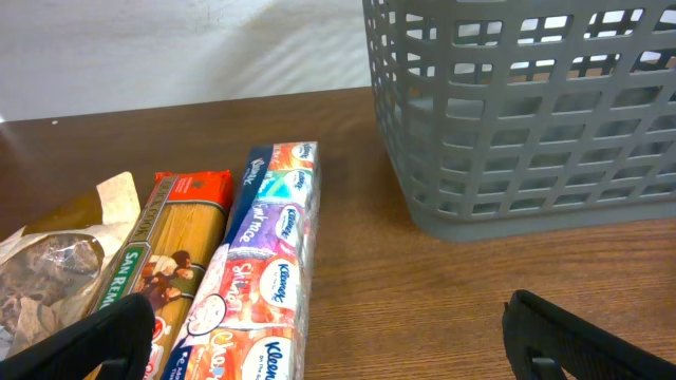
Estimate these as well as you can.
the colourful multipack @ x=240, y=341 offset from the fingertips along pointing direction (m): 0.064
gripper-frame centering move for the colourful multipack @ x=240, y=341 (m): 0.055 left / 0.088 down
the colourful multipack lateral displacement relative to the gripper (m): 0.055 left
